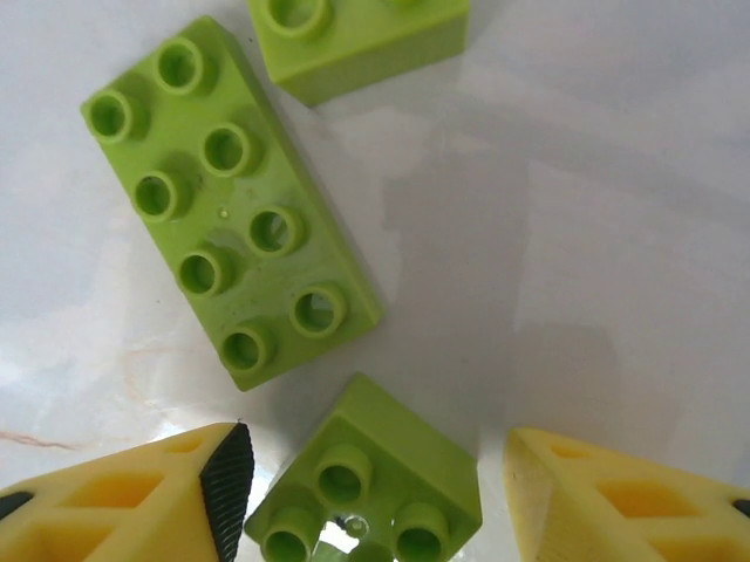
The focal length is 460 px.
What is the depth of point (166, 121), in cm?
8.2
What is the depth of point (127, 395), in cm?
10.5
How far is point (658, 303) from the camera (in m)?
0.084
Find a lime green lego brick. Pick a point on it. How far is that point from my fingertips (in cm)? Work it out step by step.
Where the fingertips would meet: at (379, 445), depth: about 9.4 cm
Lime green lego brick: at (189, 131), depth: about 8.2 cm
Ahead = object depth - fingertip depth = 8.2 - 9.4 = -1.2 cm
Right of the fingertips: about -3.4 cm
Down from the fingertips: about -6.0 cm
Total distance = sqrt(ahead^2 + right^2 + down^2) = sqrt((-1.2)^2 + (-3.4)^2 + (-6.0)^2) = 7.0 cm
